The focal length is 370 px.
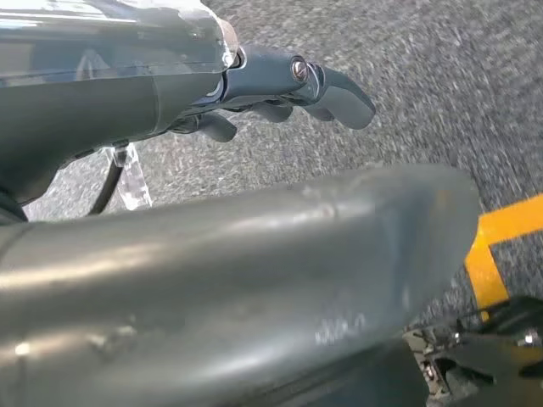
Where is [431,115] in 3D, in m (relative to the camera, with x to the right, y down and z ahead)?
(0.224, -0.123, 0.512)

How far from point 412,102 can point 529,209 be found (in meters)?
0.208

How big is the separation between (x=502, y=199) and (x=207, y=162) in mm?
519

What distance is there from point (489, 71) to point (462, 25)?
0.077m

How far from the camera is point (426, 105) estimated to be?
51.7 centimetres

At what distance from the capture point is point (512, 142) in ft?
1.491

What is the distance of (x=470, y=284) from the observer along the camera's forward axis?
467mm

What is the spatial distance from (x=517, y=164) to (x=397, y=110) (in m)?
0.174

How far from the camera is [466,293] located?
1.536 ft

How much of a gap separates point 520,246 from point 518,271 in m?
0.031

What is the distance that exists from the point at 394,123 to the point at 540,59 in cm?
18.6

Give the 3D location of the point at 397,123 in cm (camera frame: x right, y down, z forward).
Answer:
(18.5, -11.7, 53.8)

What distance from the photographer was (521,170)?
447 mm

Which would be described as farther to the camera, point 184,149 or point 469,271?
point 184,149

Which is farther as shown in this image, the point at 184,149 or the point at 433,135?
the point at 184,149

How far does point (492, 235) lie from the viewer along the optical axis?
458 millimetres

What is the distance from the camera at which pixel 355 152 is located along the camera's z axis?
57.2 cm

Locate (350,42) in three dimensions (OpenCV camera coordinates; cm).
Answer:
(12.8, -25.8, 59.0)

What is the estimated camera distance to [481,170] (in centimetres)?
47.2

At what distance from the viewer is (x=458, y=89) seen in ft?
1.620
